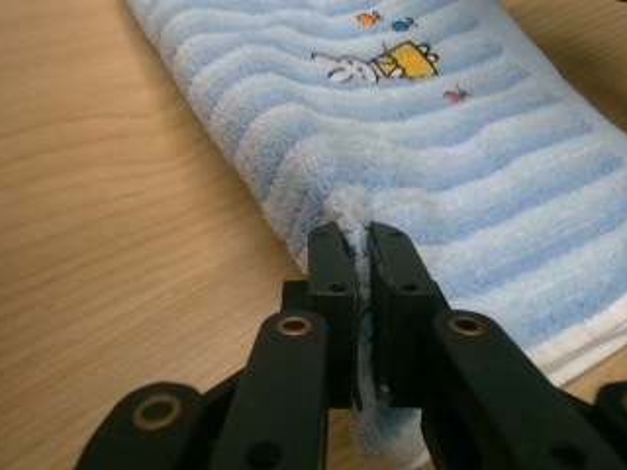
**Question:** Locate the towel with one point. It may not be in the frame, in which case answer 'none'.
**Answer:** (x=484, y=187)

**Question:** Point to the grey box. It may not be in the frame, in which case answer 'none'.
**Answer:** none

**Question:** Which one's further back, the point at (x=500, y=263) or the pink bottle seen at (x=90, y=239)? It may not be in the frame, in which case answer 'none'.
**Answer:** none

